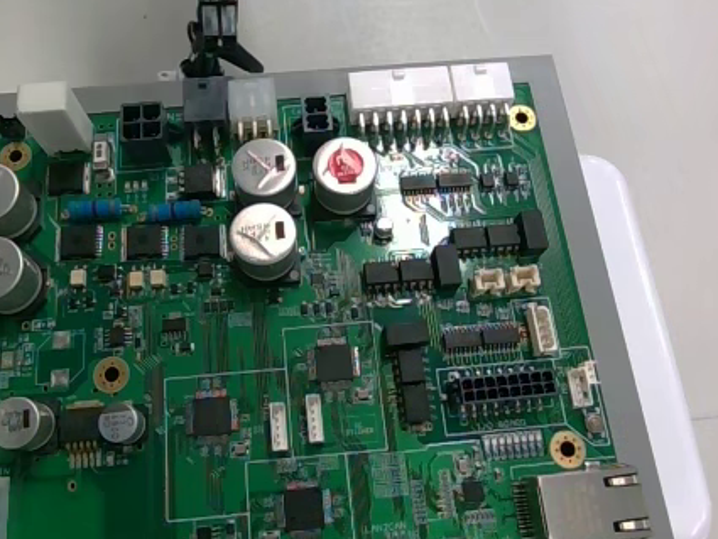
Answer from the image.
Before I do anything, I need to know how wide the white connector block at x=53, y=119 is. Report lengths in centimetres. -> 1.8 cm
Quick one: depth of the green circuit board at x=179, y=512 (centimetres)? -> 16.6 cm
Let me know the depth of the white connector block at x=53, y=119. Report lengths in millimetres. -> 182 mm
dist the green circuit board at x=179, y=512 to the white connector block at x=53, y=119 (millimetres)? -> 110 mm
